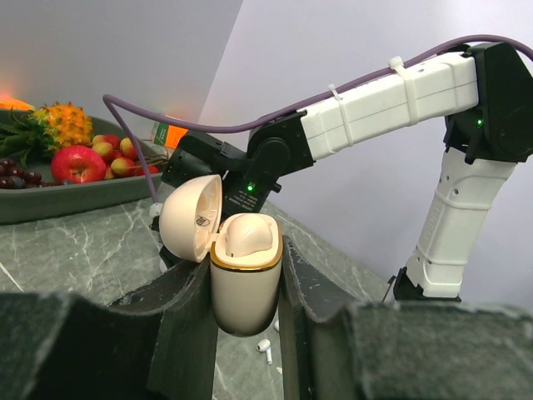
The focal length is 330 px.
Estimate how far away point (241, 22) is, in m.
0.892
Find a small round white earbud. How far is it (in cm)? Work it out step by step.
Pixel: (248, 233)
Endpoints: (226, 235), (272, 235)
Span in pixels = 272 - 226 = 46 px
Physical span ≈ 1.4 cm
Distance from the camera = focal length × physical span / span in pixels = 330 × 1.4 / 46 = 10.0 cm
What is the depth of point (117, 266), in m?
0.444
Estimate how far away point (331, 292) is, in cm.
8.4
